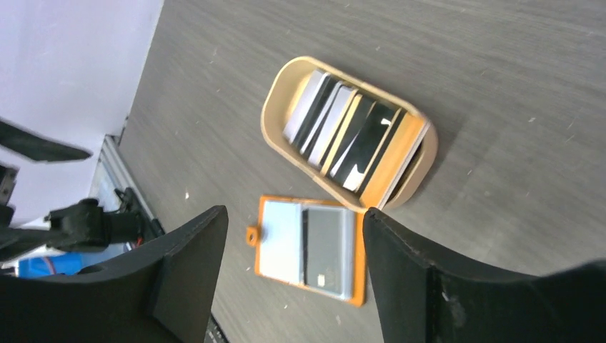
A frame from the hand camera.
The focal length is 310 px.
Question: Are the camera and pixel <550, 123> separated by more than 50 cm? (Y/N)
Answer: N.

Question: Work out how far pixel <77, 223> is from the camera's viewpoint. Measure in centimetres.
Answer: About 52.9 cm.

Question: I want to know how far pixel <148, 266> is from the camera. Measure in centimetres.
Answer: About 7.6 cm.

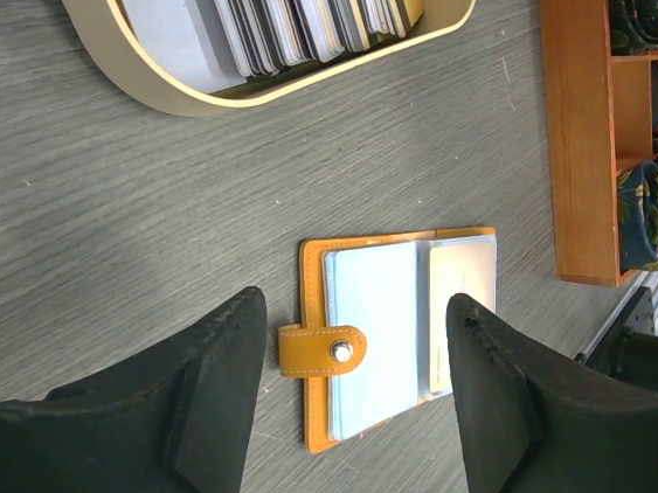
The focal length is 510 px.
Question: Are the camera and pixel <118, 245> separated by more than 40 cm? (Y/N)
Answer: N.

Question: Work out how far pixel <163, 233> is from the camera's viewpoint. Measure in centimetres.
Answer: About 19.7 cm.

Question: I want to know how far pixel <88, 30> is from the camera. Measure in centimetres.
Answer: About 15.8 cm.

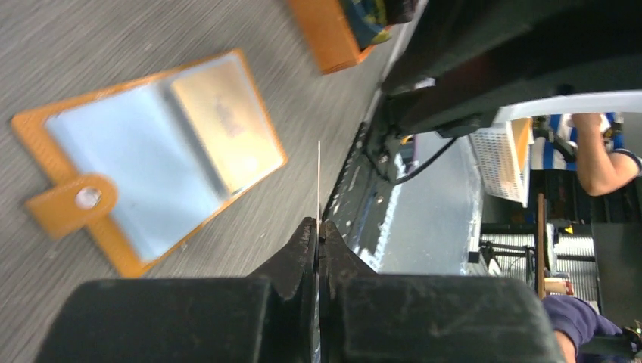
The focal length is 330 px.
Question: Are the camera and pixel <48, 22> separated by more than 30 cm? (Y/N)
Answer: N.

Question: Work out how far pixel <254, 153> is from the camera's viewpoint. Measure in centimetres.
Answer: About 25.7 cm.

Question: I want to know how far pixel <626, 143> is from the camera. Measure in centimetres.
Answer: About 95.4 cm.

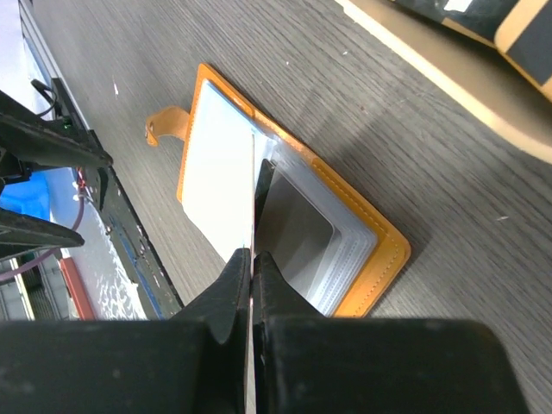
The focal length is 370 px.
Question: Are the camera and pixel <67, 40> separated by more than 90 cm? (Y/N)
Answer: N.

Question: Work out how far pixel <49, 289> is from the camera's viewpoint. Measure in centimetres.
Answer: About 366.3 cm.

Question: I want to know how far pixel <423, 293> is from the camera. Measure in centimetres.
Answer: About 14.2 cm.

